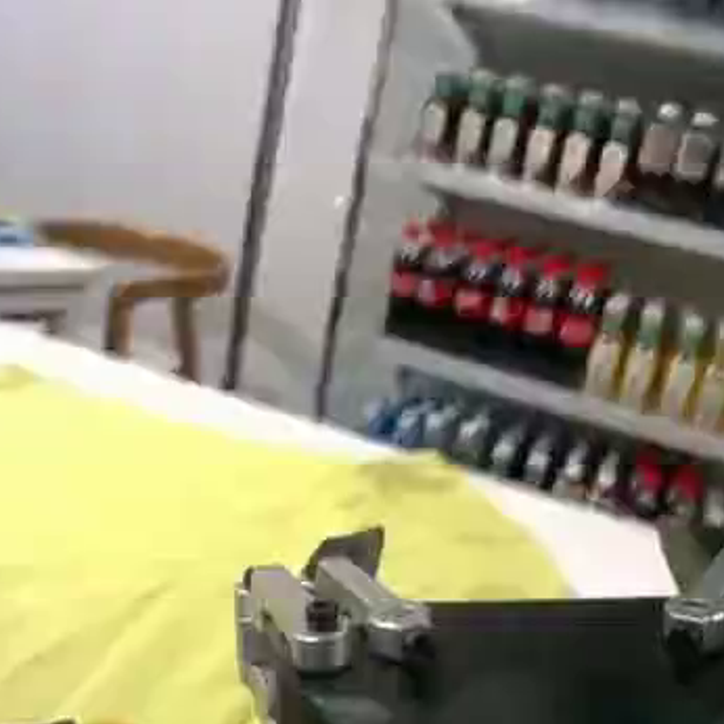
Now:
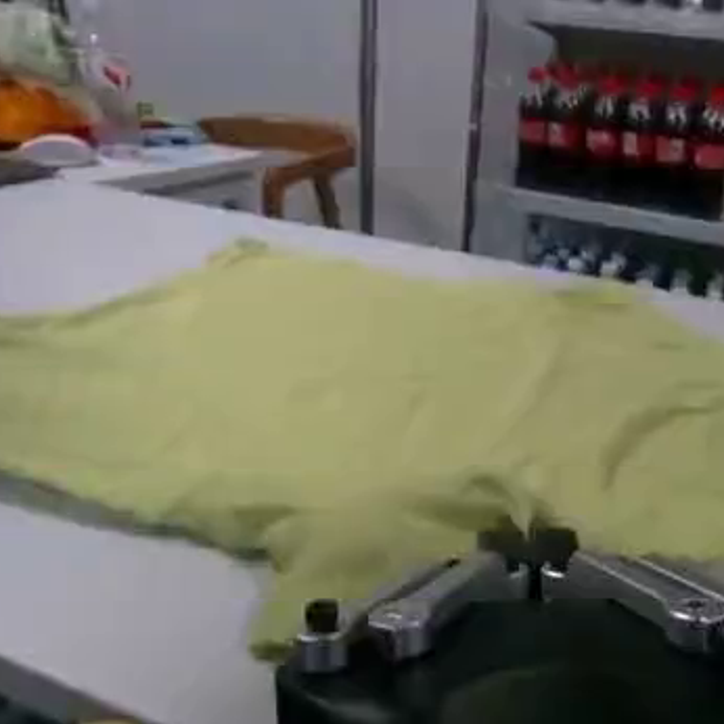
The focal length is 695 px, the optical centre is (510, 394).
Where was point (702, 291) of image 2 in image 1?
[560, 461]
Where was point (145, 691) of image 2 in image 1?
out of view
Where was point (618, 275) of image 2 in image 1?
[478, 435]
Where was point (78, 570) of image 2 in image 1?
out of view
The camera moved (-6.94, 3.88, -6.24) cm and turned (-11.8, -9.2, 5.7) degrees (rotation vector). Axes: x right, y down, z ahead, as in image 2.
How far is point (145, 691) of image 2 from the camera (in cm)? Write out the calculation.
In image 1: out of view, so can't triangulate
Depth by eye ≈ 24.6 cm
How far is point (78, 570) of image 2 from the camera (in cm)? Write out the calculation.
In image 1: out of view, so can't triangulate
Depth by eye ≈ 29.5 cm
